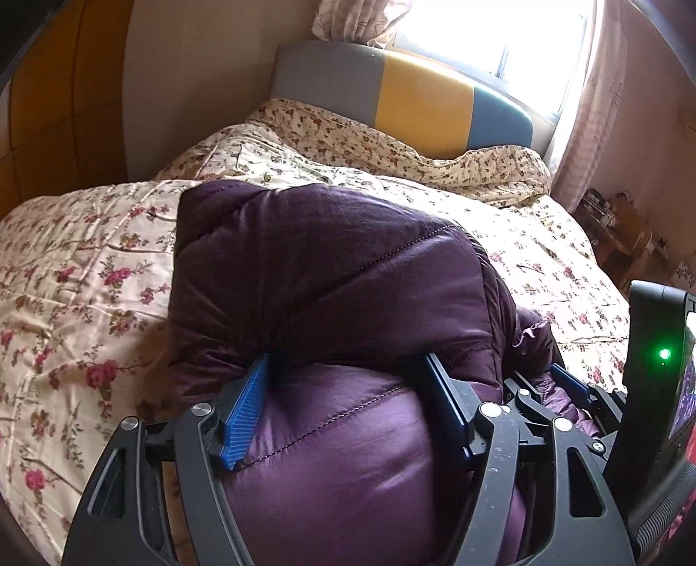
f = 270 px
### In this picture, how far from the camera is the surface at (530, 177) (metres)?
0.889 meters

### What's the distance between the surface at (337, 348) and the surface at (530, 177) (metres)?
1.226 meters

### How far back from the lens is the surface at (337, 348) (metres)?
0.114 meters

